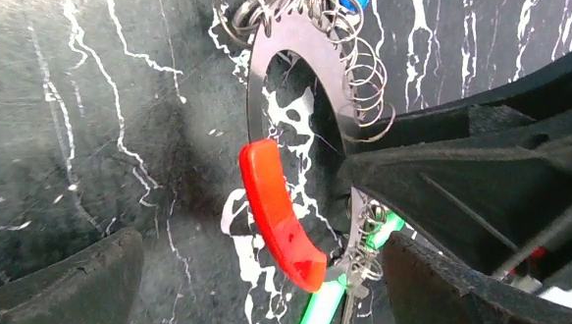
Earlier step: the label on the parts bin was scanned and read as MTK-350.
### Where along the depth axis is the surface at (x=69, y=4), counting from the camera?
11.9 centimeters

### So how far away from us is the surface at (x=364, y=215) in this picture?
23.7 centimeters

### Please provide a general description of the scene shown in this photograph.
The photograph shows a dark surface with white, marble-like veins, viewed from close above. A curved metallic item with a bright red piece lies on it, together with loose silvery wire coils and bright green pieces. Black parts of a gripper extend into the view from the edges.

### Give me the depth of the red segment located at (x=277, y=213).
14.2 centimeters

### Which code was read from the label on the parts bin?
MTK-350

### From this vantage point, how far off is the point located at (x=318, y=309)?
23.1 centimeters

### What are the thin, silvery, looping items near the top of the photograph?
They appear to be coils of thin metal wire.

